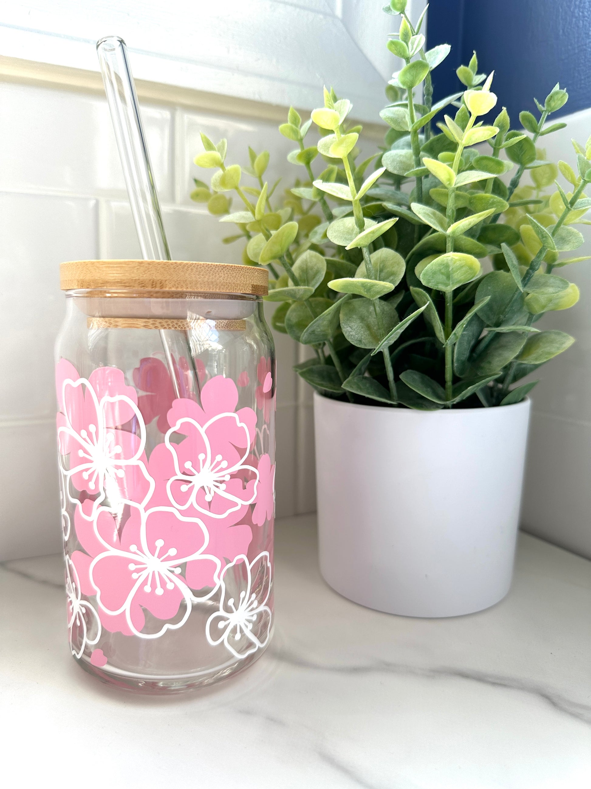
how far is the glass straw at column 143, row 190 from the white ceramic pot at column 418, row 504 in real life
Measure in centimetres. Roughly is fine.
~16 cm

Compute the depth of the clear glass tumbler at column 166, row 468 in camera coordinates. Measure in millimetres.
Roughly 291 mm.

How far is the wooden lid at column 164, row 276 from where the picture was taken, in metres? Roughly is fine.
Maybe 0.27 m.

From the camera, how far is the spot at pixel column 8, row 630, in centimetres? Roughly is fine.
The depth is 34 cm.

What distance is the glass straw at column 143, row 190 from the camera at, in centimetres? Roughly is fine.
The glass straw at column 143, row 190 sits about 34 cm away.

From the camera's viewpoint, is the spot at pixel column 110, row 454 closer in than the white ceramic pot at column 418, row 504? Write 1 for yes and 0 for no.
1

